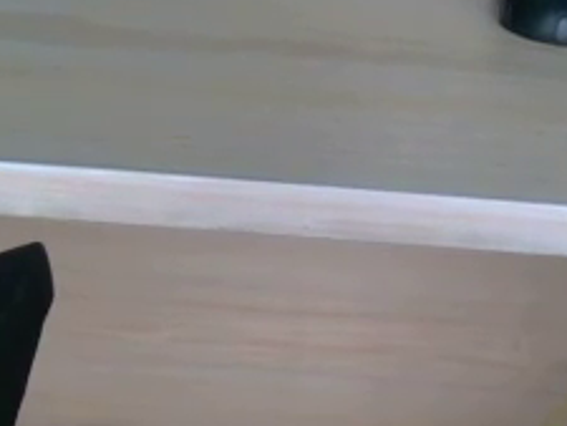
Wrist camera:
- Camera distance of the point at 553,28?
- 36.9 cm
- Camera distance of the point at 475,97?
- 31.4 cm
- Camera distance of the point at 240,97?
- 30.0 cm
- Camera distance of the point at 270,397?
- 91.1 cm
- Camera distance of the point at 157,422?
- 94.1 cm
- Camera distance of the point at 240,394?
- 91.3 cm
